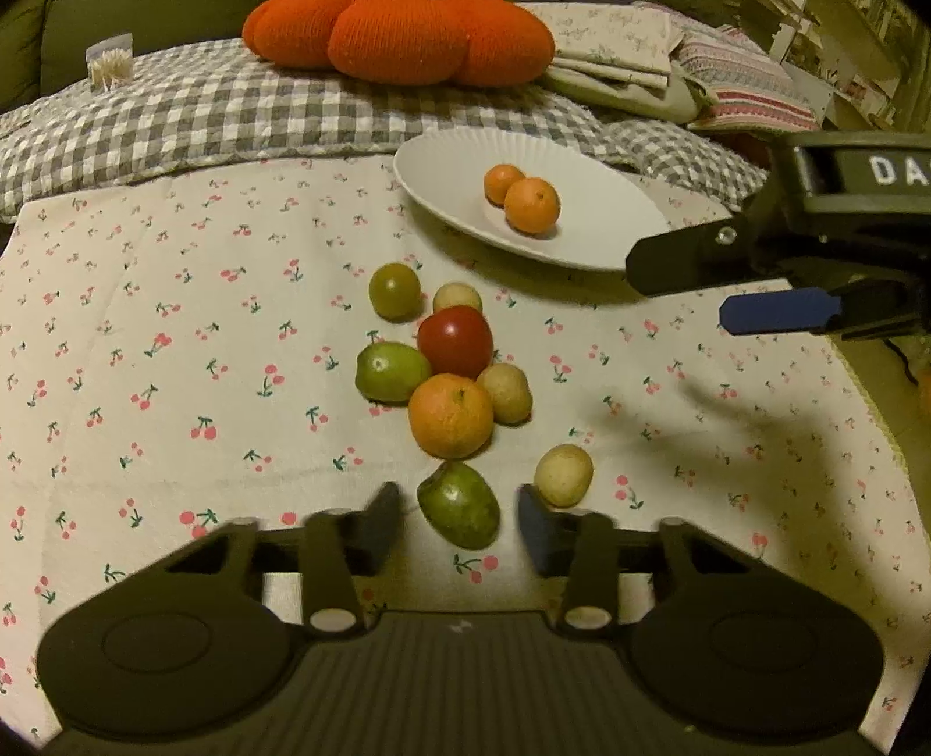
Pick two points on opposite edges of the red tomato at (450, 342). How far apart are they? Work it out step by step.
True size ≈ 3.6 cm
Edge pixels: (417, 342), (493, 342)
Apparent size = 493 - 417 = 76 px
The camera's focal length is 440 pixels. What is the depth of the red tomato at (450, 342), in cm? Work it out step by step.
Depth = focal length × true size / apparent size = 440 × 3.6 / 76 = 20.8 cm
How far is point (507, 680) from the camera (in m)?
0.048
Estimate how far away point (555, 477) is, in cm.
17.5
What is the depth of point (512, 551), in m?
0.167
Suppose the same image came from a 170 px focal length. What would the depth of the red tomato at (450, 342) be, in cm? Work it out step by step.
Depth = focal length × true size / apparent size = 170 × 3.6 / 76 = 8.1 cm
